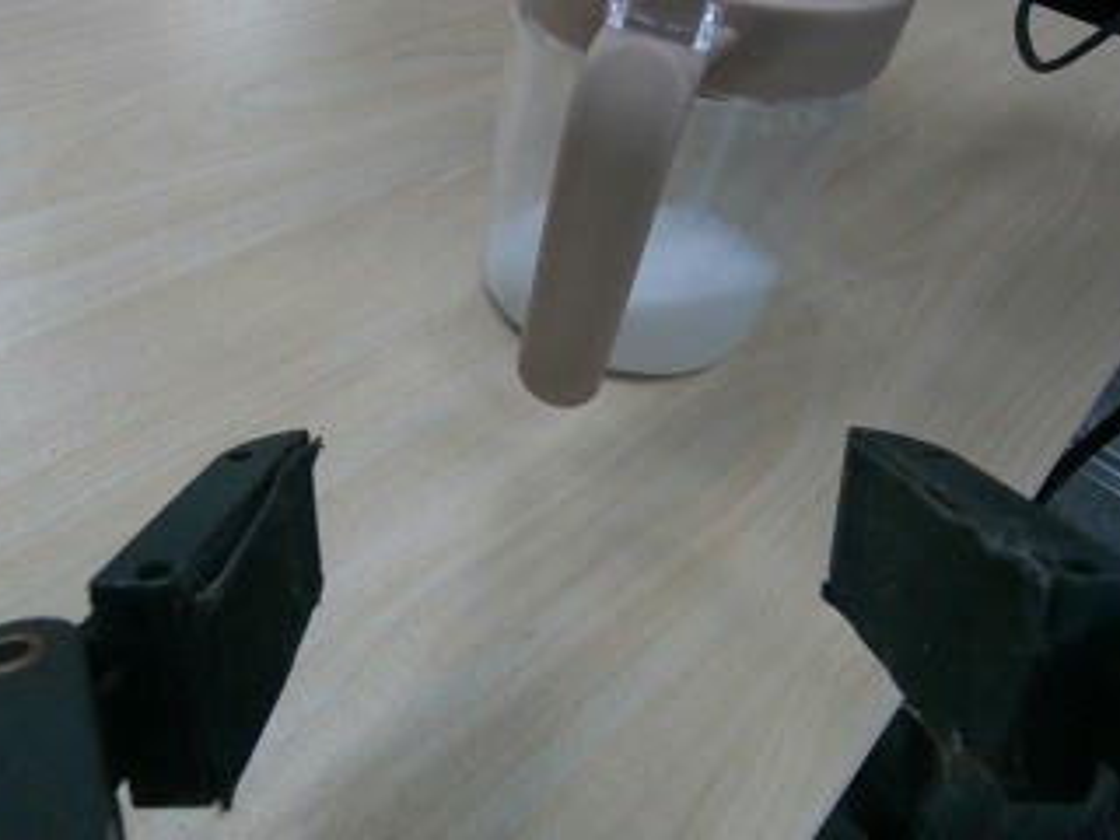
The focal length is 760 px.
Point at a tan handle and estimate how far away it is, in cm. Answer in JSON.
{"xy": [638, 75], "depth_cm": 11.6}
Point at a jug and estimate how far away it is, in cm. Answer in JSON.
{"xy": [680, 99], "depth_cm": 11.7}
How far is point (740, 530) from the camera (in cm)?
17.1
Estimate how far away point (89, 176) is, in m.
0.226
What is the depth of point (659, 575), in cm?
16.1
